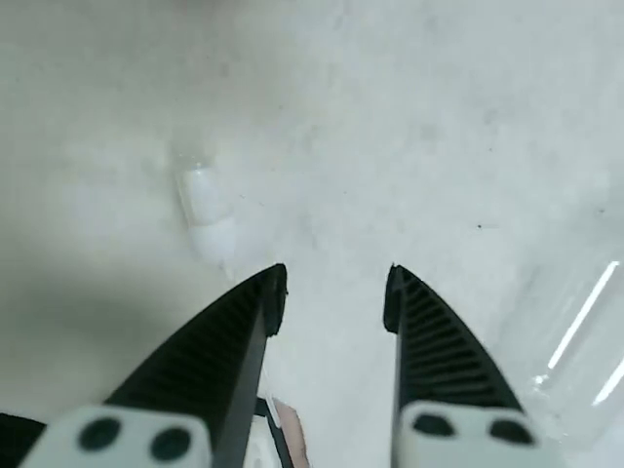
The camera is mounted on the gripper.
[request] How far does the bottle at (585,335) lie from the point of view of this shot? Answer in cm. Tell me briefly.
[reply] It's 21.7 centimetres away.
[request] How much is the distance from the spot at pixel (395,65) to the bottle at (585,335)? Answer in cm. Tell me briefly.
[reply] I get 16.0 centimetres.
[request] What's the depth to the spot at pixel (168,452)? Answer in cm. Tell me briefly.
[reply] 7.1 centimetres.
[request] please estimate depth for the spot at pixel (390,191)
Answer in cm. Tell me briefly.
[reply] 19.3 centimetres from the camera.
